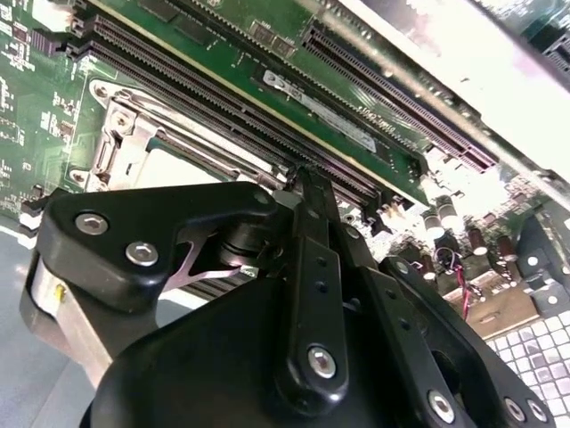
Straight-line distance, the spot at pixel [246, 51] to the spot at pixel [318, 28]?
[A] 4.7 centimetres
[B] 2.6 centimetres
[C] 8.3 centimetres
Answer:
B
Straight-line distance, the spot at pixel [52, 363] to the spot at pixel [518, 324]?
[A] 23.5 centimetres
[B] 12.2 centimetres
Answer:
A
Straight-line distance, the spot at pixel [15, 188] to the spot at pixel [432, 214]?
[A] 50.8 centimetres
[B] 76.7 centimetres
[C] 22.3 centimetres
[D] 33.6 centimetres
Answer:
C
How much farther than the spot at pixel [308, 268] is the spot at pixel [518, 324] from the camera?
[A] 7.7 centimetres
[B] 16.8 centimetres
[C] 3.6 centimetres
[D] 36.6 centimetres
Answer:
A
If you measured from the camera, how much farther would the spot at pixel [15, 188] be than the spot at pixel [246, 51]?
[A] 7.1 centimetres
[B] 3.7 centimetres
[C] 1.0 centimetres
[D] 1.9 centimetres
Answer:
A
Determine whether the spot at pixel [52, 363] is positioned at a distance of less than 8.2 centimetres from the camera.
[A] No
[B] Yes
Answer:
A
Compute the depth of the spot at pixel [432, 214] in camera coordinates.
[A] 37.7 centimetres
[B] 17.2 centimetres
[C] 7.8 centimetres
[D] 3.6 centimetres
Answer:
B
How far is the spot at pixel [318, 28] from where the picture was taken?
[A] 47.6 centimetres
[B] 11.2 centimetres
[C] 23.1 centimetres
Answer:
B
